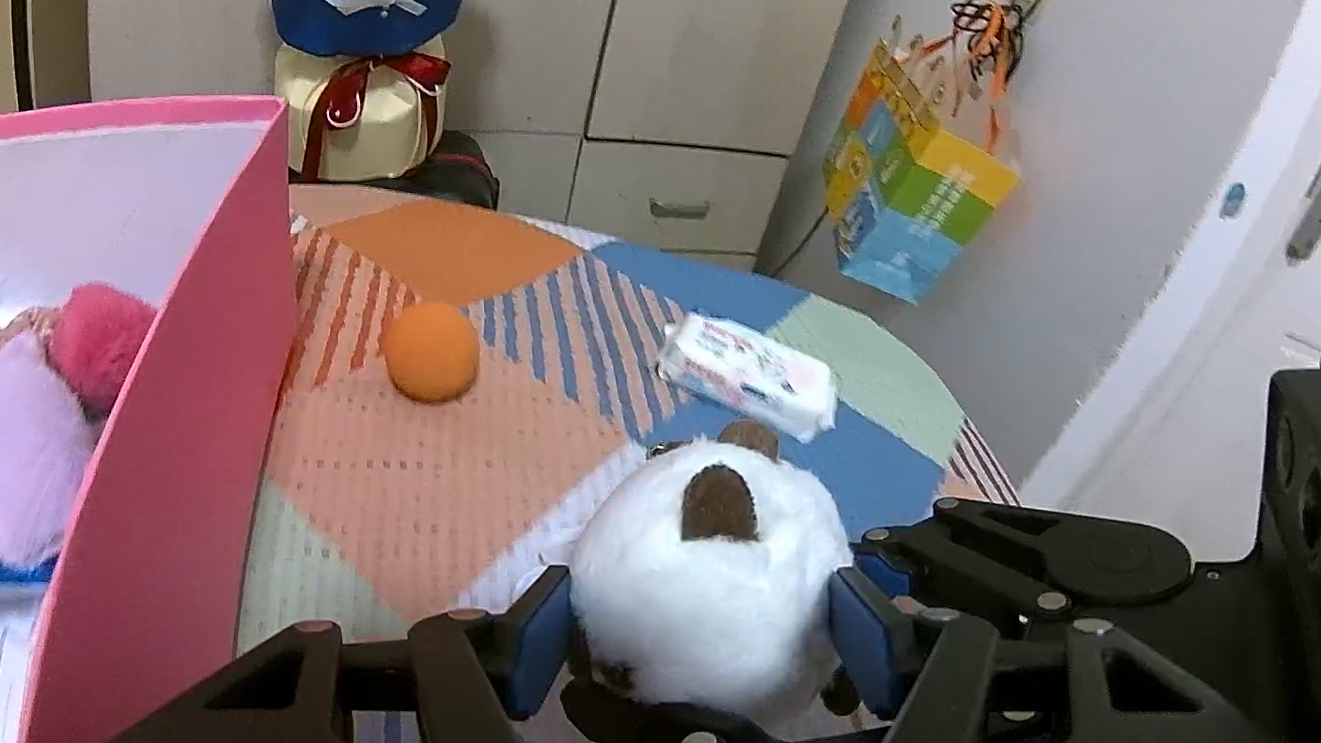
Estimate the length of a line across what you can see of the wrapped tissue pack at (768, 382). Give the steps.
Physical size ~ 8.7 cm
Opposite edges: (666, 335), (836, 414)
Size in the image = sqrt((836 - 666)**2 + (414 - 335)**2) = 187 px
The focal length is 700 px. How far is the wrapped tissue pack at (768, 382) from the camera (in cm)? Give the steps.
Distance from the camera = focal length * physical size / size in the image = 700 * 8.7 / 187 = 32.6 cm
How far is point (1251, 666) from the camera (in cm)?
10.4
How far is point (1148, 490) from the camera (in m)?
0.736
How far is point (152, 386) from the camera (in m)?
0.121
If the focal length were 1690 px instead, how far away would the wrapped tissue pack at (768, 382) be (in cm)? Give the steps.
Distance from the camera = focal length * physical size / size in the image = 1690 * 8.7 / 187 = 78.6 cm
